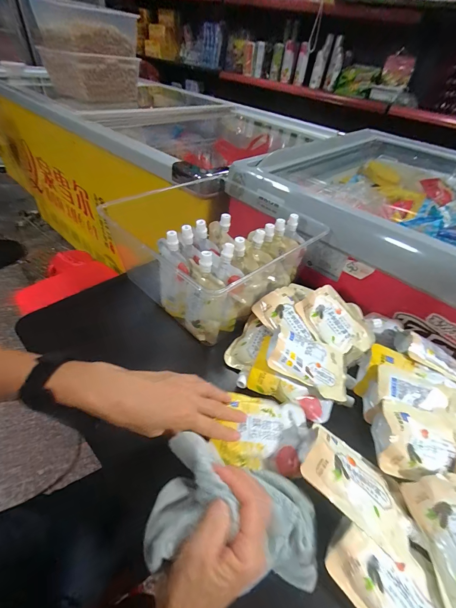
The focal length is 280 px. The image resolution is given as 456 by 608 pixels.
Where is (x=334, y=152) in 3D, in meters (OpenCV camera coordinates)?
(0.339, -0.483, 0.885)

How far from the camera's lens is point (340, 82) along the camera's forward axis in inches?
65.81

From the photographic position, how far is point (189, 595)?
0.210m

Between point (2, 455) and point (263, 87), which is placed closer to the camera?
point (2, 455)

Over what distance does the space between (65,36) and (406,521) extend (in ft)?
4.443

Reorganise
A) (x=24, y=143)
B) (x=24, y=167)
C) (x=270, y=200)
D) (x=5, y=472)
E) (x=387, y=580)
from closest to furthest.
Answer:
(x=387, y=580)
(x=270, y=200)
(x=5, y=472)
(x=24, y=143)
(x=24, y=167)

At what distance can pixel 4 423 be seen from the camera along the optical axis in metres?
0.993

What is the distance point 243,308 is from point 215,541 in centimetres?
32.2

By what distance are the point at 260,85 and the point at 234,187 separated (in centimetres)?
187.4

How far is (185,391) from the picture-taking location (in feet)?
1.011

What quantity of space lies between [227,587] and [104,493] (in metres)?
0.334

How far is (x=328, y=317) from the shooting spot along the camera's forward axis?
1.519 ft

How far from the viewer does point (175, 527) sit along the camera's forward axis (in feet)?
0.778

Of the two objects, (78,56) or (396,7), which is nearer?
(78,56)

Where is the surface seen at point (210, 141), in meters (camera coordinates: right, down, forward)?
(-0.096, -0.881, 1.513)

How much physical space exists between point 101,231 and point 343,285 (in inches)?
40.46

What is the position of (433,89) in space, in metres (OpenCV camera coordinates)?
(1.029, -1.072, 1.392)

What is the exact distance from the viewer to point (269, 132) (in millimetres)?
1834

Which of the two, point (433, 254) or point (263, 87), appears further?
point (263, 87)

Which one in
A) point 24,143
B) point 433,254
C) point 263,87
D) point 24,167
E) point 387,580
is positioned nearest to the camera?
point 387,580

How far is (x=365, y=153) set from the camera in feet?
3.398

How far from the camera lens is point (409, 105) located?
4.900 feet

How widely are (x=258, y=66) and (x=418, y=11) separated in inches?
39.94
